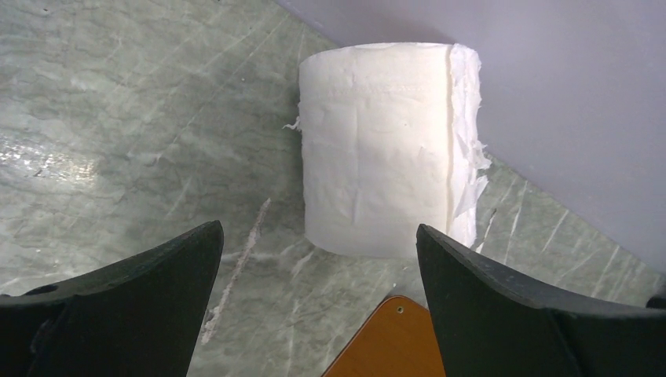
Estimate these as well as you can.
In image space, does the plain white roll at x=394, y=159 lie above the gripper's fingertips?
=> Yes.
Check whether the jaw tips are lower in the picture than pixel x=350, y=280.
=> No.
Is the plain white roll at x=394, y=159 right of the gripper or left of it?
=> Right, that's it.
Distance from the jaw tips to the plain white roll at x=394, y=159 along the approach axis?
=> About 30 mm along the axis.
